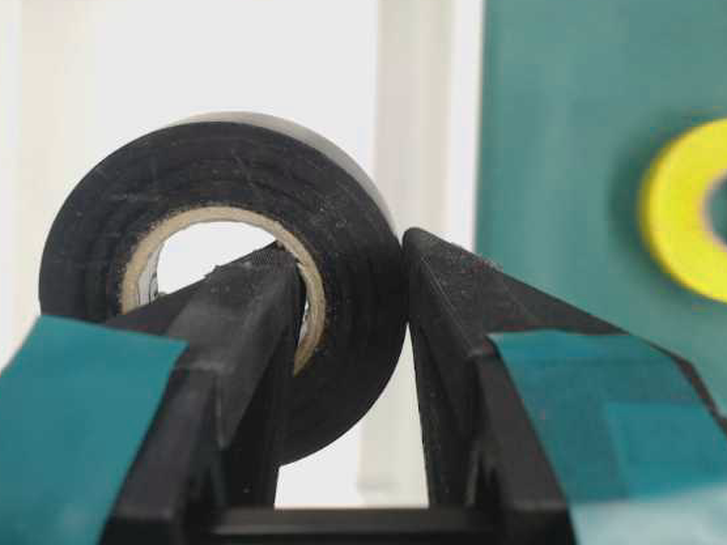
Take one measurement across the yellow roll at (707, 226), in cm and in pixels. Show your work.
Physical size: about 7.0 cm
Opposite edges: (707, 123), (707, 296)
Apparent size = 296 - 123 = 173 px
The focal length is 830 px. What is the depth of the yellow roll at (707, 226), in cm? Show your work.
Distance = focal length * physical size / apparent size = 830 * 7.0 / 173 = 33.6 cm
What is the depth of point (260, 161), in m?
0.141
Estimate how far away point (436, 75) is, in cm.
33.6
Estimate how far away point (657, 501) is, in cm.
6.8
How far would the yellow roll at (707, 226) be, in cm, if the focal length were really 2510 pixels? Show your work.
Distance = focal length * physical size / apparent size = 2510 * 7.0 / 173 = 101.6 cm
